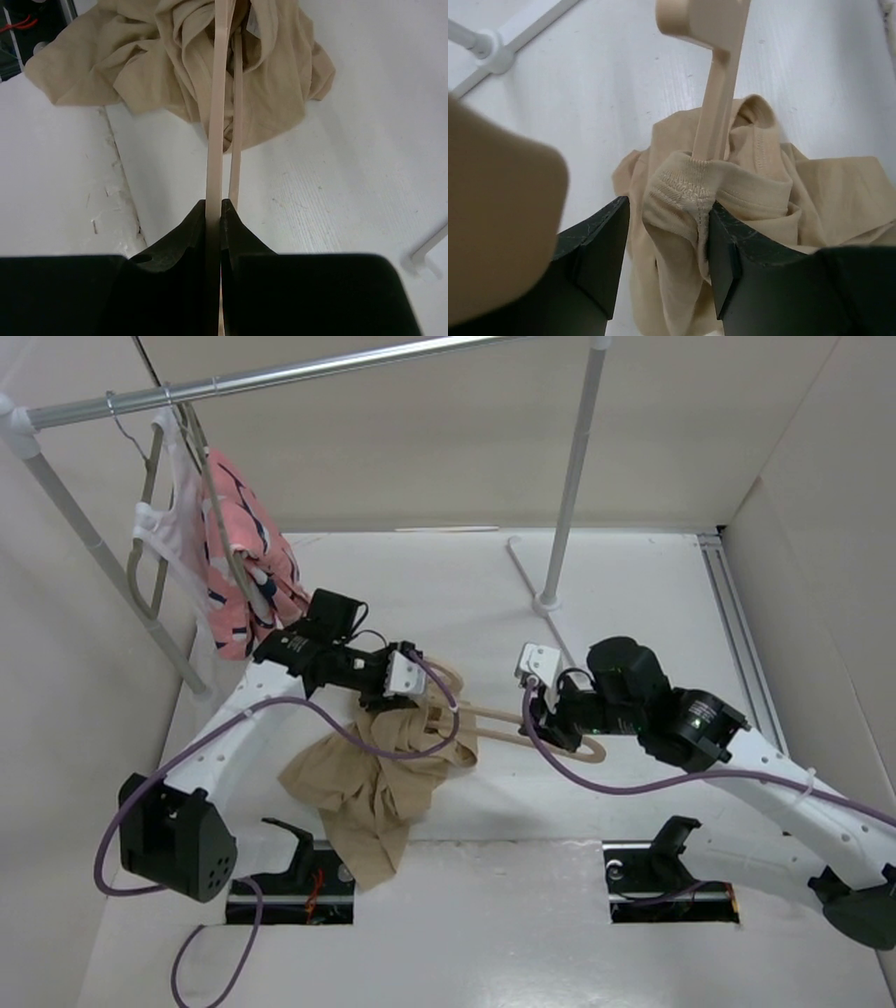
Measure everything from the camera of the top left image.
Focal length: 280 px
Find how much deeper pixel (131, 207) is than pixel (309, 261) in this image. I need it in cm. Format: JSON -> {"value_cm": 32.8}
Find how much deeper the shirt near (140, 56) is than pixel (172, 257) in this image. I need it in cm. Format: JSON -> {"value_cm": 27.9}
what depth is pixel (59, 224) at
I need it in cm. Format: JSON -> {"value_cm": 35.8}
